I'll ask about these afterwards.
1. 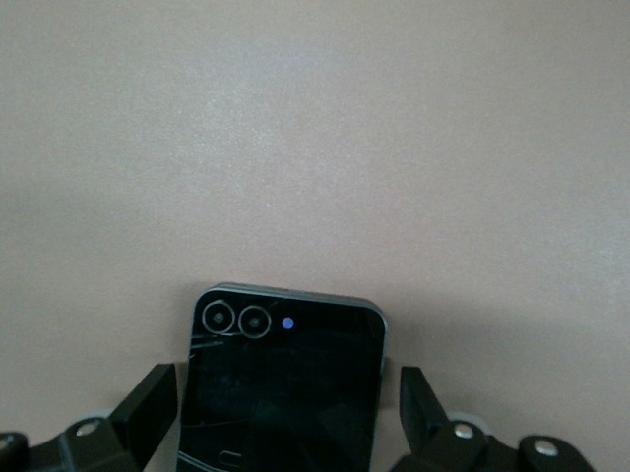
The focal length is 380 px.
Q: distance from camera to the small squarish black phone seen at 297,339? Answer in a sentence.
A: The camera sees the small squarish black phone seen at 297,339 at a depth of 138 mm.
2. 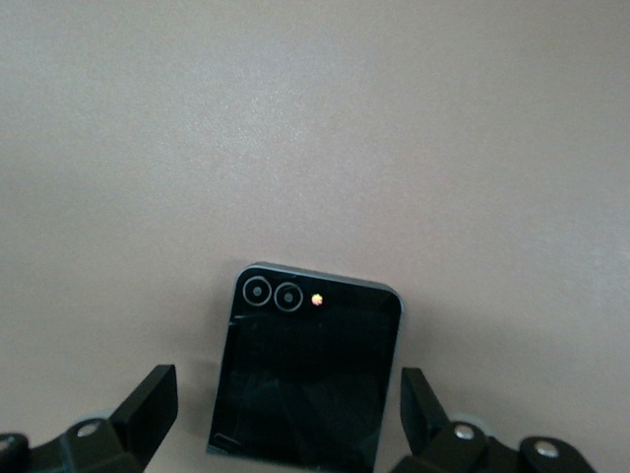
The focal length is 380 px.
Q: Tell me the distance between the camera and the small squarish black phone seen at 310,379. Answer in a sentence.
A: The image puts the small squarish black phone seen at 310,379 at a depth of 158 mm.
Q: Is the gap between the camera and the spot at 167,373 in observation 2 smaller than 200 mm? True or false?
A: true
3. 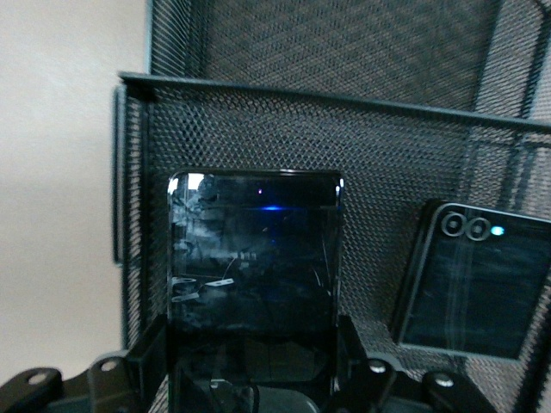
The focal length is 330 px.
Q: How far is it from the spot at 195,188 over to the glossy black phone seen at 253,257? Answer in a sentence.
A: The glossy black phone seen at 253,257 lies at a distance from the spot at 195,188 of about 35 mm.
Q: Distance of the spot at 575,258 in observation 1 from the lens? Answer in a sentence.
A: The distance between the camera and the spot at 575,258 in observation 1 comes out to 151 mm.
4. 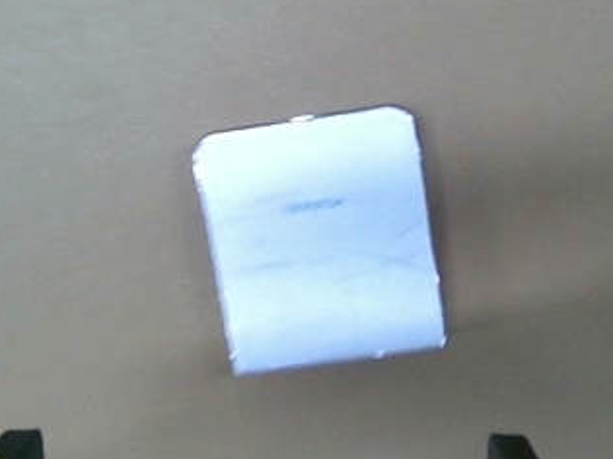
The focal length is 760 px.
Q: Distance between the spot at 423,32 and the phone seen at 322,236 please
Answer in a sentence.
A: The vector from the spot at 423,32 to the phone seen at 322,236 has a length of 81 mm.
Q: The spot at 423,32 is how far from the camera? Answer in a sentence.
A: Along the camera's viewing axis, the spot at 423,32 is 263 mm out.
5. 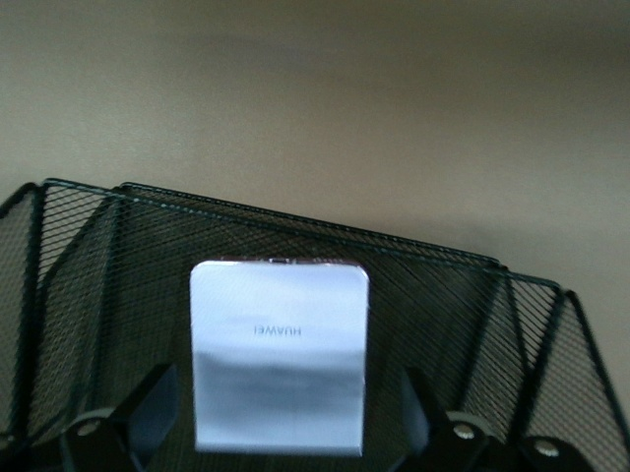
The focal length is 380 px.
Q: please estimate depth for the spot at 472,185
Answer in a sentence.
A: From the lens, the spot at 472,185 is about 237 mm away.
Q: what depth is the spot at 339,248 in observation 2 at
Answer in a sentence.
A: The range from the camera to the spot at 339,248 in observation 2 is 170 mm.
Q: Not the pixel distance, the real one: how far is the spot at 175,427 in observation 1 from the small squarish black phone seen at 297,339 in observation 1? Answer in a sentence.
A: The Euclidean distance from the spot at 175,427 in observation 1 to the small squarish black phone seen at 297,339 in observation 1 measures 64 mm.
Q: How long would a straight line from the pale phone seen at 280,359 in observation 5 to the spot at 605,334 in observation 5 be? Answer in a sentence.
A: The pale phone seen at 280,359 in observation 5 and the spot at 605,334 in observation 5 are 227 mm apart.
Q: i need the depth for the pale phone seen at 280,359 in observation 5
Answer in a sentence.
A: The range from the camera to the pale phone seen at 280,359 in observation 5 is 161 mm.
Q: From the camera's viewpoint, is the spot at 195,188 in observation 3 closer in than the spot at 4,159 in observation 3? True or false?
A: true
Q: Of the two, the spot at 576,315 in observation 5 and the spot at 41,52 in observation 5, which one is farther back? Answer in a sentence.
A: Measured from the camera, the farther of the spot at 576,315 in observation 5 and the spot at 41,52 in observation 5 is the spot at 41,52 in observation 5.
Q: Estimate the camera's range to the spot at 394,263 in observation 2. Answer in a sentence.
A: The image puts the spot at 394,263 in observation 2 at a depth of 170 mm.
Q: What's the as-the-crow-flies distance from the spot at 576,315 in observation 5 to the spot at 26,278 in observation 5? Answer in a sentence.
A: The segment joining the spot at 576,315 in observation 5 and the spot at 26,278 in observation 5 has a length of 244 mm.
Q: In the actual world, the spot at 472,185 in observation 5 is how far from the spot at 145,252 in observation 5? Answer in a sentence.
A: The spot at 472,185 in observation 5 and the spot at 145,252 in observation 5 are 206 mm apart.
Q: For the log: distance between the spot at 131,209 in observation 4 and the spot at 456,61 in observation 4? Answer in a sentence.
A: The Euclidean distance from the spot at 131,209 in observation 4 to the spot at 456,61 in observation 4 measures 130 mm.
